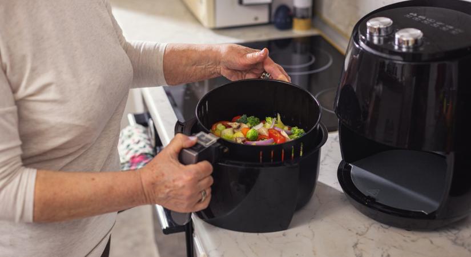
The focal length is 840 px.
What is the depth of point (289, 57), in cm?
198.1
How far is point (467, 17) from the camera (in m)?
1.261
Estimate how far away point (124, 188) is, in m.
1.223
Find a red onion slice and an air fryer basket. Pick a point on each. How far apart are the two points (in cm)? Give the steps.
Red onion slice: pixel (260, 142), depth ≈ 133.5 cm
Air fryer basket: pixel (262, 108), depth ≈ 144.7 cm
Gap in the image plane ≈ 5.8 cm
Depth gap = 144.7 - 133.5 = 11.2 cm
Distance = √(gap in the image plane² + depth gap²) = √(5.8² + 11.2²) = 12.6 cm
